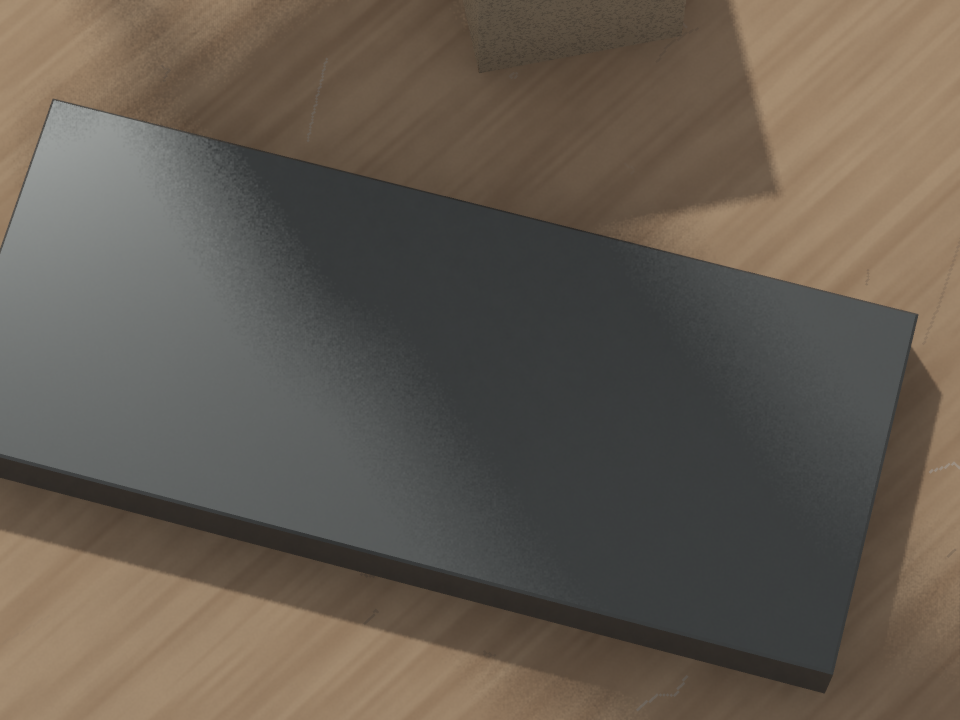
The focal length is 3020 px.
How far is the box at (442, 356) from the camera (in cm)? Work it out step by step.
True size ~ 10.8 cm
Edge pixels: (387, 578), (480, 205)
Apparent size = sqrt((480 - 387)**2 + (578 - 205)**2) = 384 px
Depth = focal length * true size / apparent size = 3020 * 10.8 / 384 = 84.9 cm
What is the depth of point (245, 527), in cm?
82.5
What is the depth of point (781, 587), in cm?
81.2
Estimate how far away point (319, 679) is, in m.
0.827
